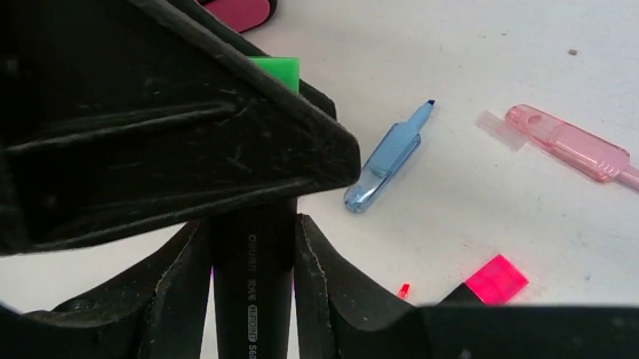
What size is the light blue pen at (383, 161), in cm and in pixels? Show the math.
Actual size ≈ 11.8 cm
Edges: (347, 207), (434, 100)
Size in the image = √((434 − 347)² + (207 − 100)²) = 138 px
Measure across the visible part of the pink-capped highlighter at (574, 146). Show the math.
Actual size ≈ 2.6 cm
Edges: (567, 162), (582, 130)
Size in the image = √((582 − 567)² + (162 − 130)²) = 35 px
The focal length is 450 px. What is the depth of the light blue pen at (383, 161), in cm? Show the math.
Depth = focal length × actual size / size in the image = 450 × 11.8 / 138 = 38.5 cm
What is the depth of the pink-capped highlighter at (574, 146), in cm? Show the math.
Depth = focal length × actual size / size in the image = 450 × 2.6 / 35 = 33.4 cm
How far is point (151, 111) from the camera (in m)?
0.10
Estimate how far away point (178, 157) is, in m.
0.10
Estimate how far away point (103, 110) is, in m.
0.10
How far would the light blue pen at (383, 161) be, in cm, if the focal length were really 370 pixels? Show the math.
Depth = focal length × actual size / size in the image = 370 × 11.8 / 138 = 31.6 cm
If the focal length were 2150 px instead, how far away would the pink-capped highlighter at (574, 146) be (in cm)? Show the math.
Depth = focal length × actual size / size in the image = 2150 × 2.6 / 35 = 159.7 cm
